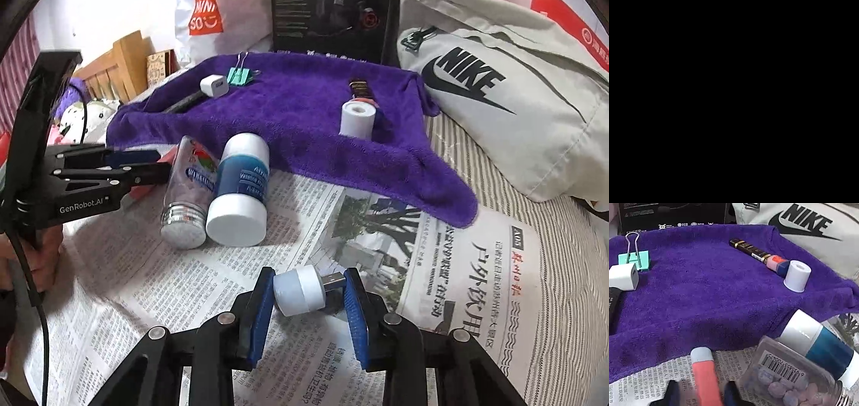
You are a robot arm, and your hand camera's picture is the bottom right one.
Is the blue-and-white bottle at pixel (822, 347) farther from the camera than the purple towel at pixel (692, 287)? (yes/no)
no
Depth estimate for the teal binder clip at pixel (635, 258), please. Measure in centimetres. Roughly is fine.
21
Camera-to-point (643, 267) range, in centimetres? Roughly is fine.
21
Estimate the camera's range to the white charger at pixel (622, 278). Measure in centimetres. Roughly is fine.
17
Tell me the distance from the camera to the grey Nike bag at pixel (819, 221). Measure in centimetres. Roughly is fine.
30
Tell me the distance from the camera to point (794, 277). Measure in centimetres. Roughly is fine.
22
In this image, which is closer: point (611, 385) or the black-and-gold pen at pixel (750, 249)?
point (611, 385)
